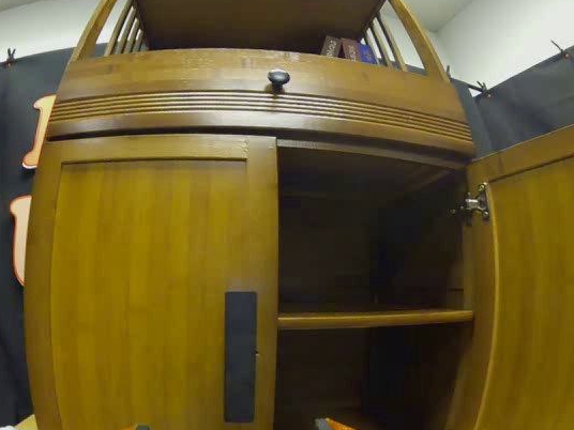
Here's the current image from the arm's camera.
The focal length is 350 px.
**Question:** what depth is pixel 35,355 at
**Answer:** Approximately 10 inches.

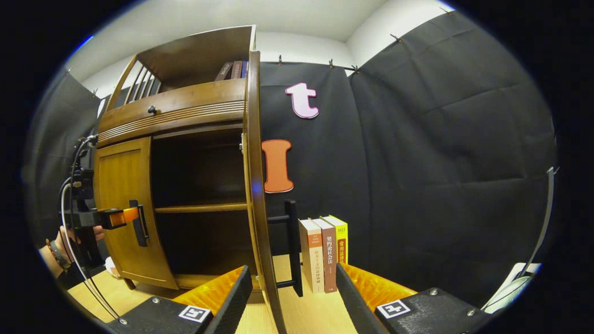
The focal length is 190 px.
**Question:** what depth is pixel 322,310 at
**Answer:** Approximately 15 inches.

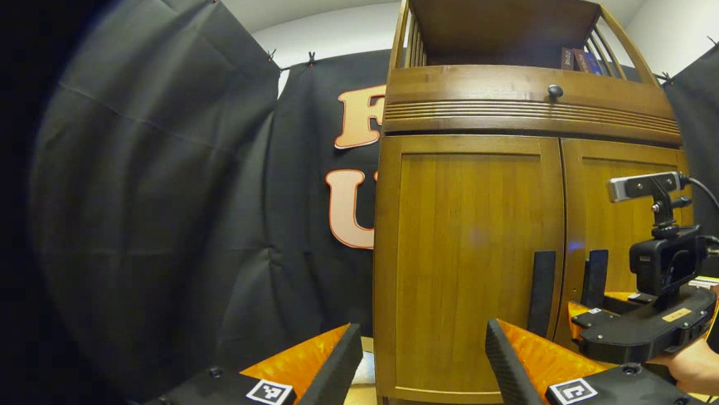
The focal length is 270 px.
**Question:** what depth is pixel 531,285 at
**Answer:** Approximately 12 inches.

